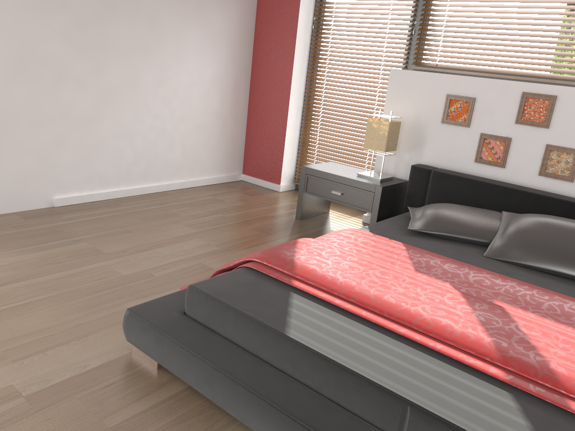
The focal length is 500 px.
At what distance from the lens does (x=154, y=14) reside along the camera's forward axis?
3.75m

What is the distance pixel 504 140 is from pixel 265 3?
2.45m

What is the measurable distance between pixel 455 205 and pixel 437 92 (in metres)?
0.98

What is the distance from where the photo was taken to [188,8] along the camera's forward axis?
3957 mm

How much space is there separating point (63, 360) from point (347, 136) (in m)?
3.09

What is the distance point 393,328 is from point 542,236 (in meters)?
1.24

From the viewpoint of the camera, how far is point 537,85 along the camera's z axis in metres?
3.08

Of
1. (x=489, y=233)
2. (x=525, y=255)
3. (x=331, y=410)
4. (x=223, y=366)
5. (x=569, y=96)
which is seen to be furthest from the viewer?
(x=569, y=96)

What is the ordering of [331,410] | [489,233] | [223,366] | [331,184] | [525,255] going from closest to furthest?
[331,410] < [223,366] < [525,255] < [489,233] < [331,184]

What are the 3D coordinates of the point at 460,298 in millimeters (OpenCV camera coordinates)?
(660, 318, 1898)

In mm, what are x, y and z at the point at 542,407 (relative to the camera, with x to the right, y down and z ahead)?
(709, 533, 1384)

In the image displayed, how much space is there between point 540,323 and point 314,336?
2.73ft

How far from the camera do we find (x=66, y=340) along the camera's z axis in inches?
77.8

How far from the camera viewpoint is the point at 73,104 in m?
3.45

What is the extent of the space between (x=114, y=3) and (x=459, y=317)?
3117 mm

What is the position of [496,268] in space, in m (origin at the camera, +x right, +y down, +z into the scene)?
(1.01, 0.26, 2.42)

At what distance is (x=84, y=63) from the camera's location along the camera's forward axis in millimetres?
3432

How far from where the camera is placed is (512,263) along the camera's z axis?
2488 mm

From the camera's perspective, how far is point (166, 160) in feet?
13.8

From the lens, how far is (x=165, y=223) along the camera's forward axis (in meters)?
3.45

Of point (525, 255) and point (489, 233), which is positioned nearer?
point (525, 255)

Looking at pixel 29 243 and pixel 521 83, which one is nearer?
pixel 29 243
